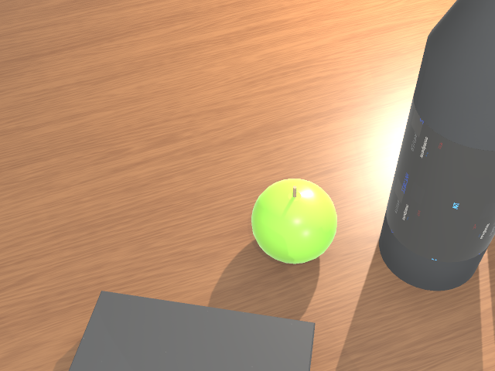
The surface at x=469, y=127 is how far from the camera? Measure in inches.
10.8in

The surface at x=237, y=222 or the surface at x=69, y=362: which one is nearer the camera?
the surface at x=69, y=362

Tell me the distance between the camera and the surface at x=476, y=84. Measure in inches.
10.2in

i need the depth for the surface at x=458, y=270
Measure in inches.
14.8in

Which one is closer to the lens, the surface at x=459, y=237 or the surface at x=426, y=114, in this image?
the surface at x=426, y=114

